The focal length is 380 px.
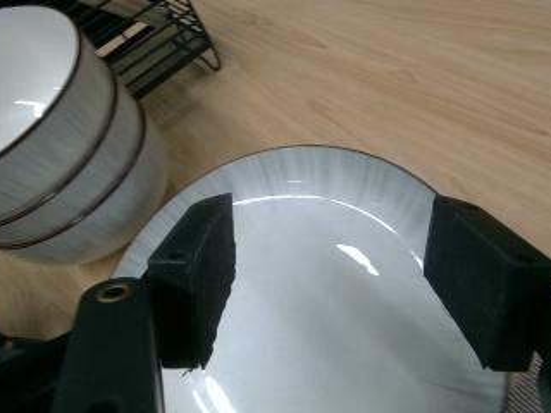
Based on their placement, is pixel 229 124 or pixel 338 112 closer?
pixel 338 112

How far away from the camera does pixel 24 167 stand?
6.19 inches

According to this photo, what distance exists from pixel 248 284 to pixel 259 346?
0.107ft

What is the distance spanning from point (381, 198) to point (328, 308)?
0.06 meters

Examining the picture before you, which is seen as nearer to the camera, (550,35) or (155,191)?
(155,191)

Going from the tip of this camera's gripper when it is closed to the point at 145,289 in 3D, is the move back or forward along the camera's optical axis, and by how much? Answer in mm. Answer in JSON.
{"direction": "back", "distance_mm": 40}

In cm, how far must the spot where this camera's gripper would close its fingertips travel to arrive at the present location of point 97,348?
6.9

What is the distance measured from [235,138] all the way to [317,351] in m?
0.17

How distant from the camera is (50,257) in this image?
7.91 inches

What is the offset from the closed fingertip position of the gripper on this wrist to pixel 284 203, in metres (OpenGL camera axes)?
(-0.009, 0.008, -0.101)

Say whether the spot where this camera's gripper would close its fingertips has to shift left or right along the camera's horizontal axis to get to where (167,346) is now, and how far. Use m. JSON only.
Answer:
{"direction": "left", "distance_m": 0.036}

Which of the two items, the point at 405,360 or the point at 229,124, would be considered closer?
the point at 405,360

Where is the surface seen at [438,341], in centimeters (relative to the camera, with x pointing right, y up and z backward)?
(6.8, -5.6, -15.2)

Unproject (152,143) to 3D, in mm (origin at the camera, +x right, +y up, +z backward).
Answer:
(-69, 36, -216)

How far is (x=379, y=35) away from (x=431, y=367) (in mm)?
252

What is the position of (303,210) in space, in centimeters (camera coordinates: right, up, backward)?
(1.6, -0.2, -20.8)

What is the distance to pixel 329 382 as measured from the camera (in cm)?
16.2

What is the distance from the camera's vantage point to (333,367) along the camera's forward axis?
0.540 feet

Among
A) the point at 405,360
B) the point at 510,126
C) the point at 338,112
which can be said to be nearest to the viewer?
the point at 405,360

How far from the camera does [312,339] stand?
174 millimetres

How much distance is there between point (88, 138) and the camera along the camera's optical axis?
173 millimetres

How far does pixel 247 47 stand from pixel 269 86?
0.06 metres

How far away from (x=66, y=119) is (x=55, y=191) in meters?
0.03

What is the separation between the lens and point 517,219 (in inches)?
7.40

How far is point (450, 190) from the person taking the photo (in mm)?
208

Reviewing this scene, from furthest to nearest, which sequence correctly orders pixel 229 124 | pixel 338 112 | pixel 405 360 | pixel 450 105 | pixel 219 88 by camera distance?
1. pixel 219 88
2. pixel 229 124
3. pixel 338 112
4. pixel 450 105
5. pixel 405 360

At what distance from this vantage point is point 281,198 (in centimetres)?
21.4
